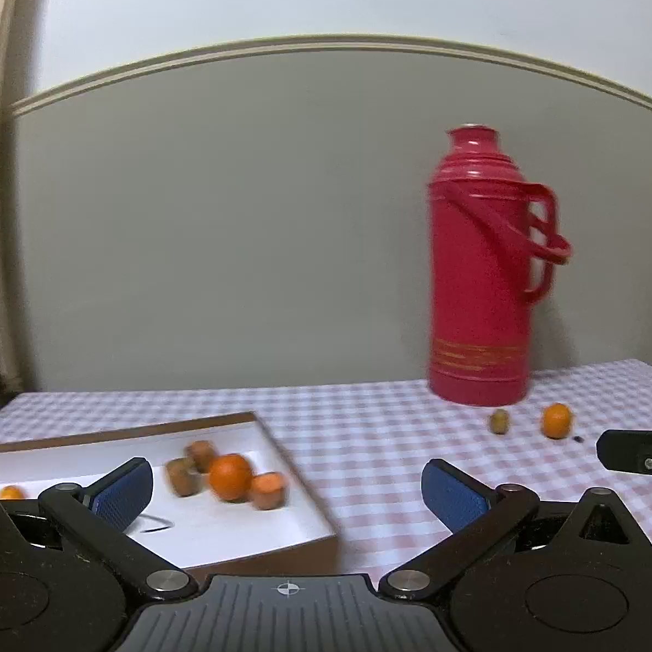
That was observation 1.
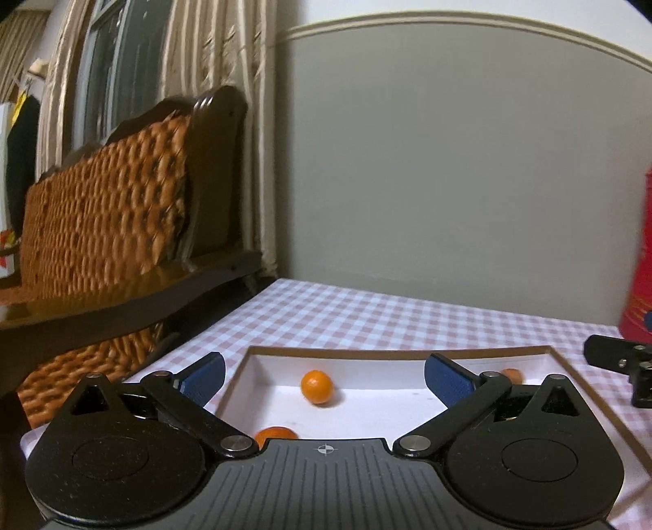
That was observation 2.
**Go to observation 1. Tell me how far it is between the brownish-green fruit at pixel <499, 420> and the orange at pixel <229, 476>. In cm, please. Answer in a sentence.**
The distance is about 29.3 cm.

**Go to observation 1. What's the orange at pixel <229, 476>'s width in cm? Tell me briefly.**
About 3.7 cm.

